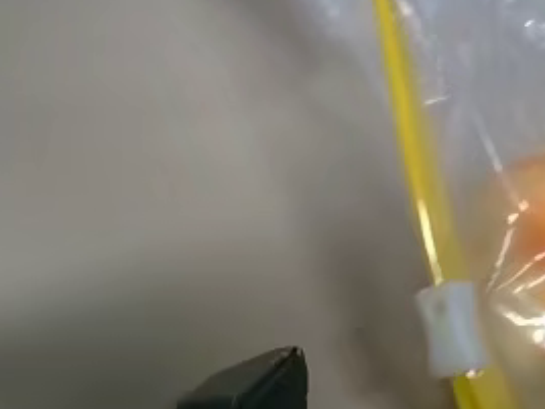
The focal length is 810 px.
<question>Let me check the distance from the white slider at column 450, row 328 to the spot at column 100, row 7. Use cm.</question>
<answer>8.9</answer>
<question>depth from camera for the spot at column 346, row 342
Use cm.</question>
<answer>12.9</answer>
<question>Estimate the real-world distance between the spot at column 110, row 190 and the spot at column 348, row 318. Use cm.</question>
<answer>4.3</answer>
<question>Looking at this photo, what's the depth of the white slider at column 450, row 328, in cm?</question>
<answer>11.6</answer>
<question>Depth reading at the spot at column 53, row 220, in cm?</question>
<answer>12.3</answer>
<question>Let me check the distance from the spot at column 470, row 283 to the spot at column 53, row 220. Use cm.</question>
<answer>6.3</answer>
